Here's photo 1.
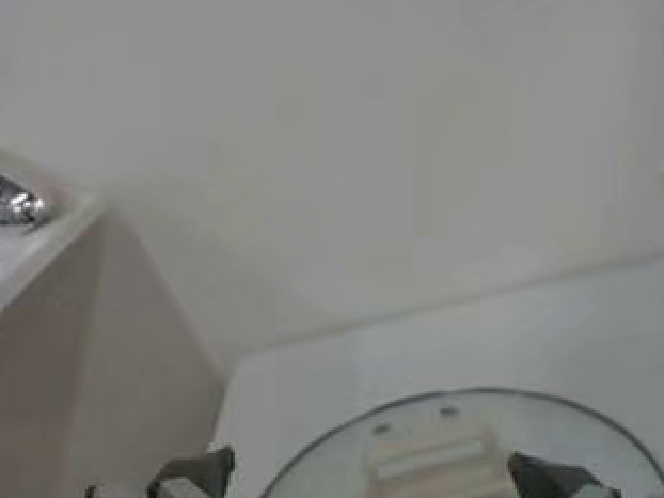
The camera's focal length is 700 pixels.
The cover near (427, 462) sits 44.2 centimetres from the camera.
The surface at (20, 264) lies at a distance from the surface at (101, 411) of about 30.3 centimetres.
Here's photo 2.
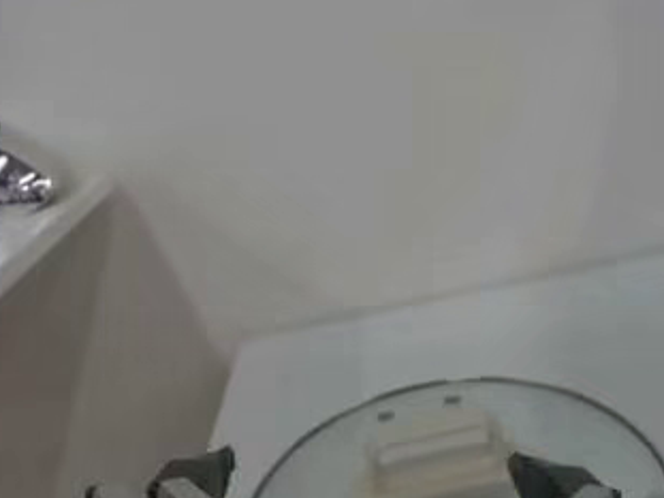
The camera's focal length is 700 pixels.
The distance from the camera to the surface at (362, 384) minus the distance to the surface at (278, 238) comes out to -10.4 centimetres.
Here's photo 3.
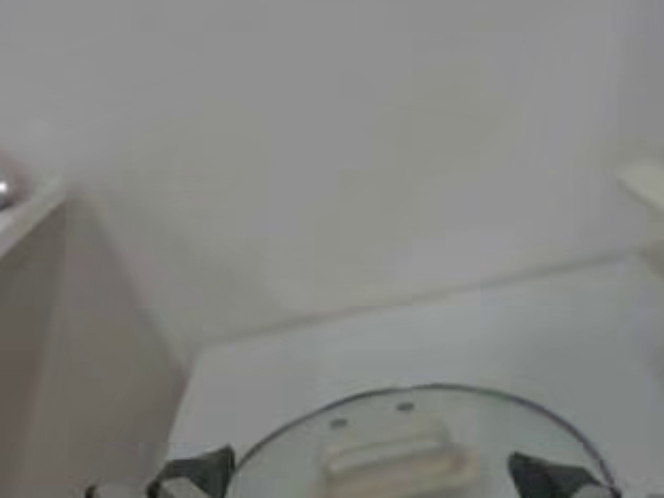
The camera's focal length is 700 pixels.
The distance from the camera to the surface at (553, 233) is 71.1 centimetres.
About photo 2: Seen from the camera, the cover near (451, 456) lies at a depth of 43.8 centimetres.
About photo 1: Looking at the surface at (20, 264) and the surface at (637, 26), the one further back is the surface at (637, 26).
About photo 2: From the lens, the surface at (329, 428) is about 55.2 centimetres away.
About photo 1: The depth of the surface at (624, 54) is 64.1 centimetres.
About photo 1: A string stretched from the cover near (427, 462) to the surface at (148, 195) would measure 40.2 centimetres.
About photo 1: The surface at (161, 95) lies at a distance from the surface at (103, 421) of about 37.2 centimetres.
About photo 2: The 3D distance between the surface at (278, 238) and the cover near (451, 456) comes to 33.9 centimetres.
